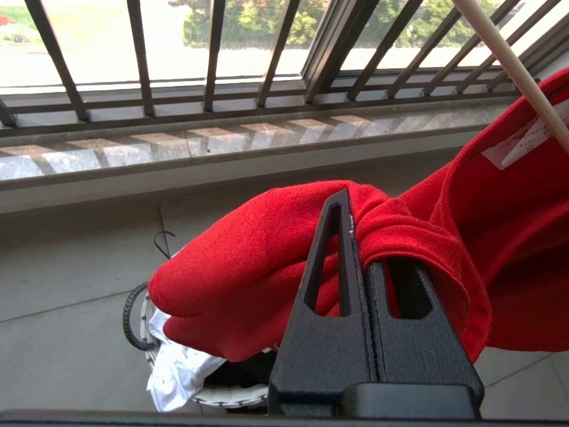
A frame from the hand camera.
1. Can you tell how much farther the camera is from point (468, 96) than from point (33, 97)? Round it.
37 cm.
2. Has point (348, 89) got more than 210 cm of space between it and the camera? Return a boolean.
False
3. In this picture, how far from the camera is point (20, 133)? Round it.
84 cm.
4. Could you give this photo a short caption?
Gripper lifting red cloth by a window
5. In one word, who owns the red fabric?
Unknown
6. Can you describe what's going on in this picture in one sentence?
A black gripper holds a piece of red fabric above a basket of laundry on a tiled floor, beside a window with dark bars.
